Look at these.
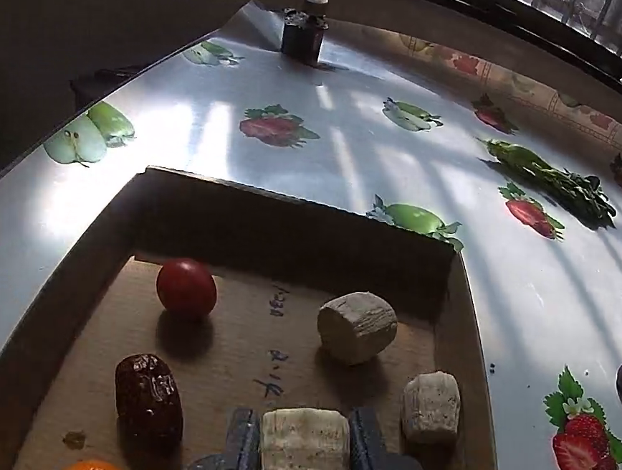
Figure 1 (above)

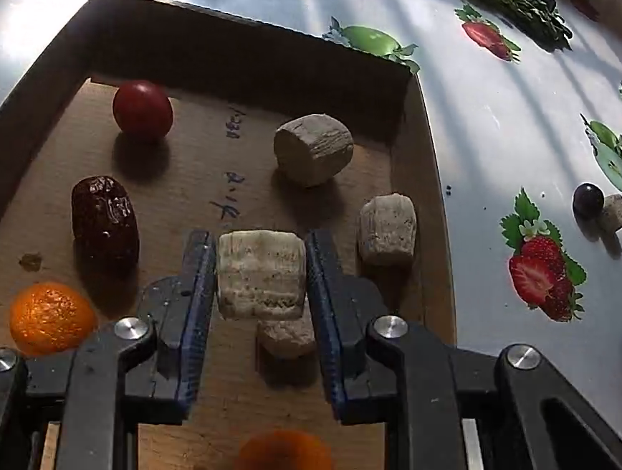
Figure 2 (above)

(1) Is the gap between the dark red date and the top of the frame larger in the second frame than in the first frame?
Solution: no
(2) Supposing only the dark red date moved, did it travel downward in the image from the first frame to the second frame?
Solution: no
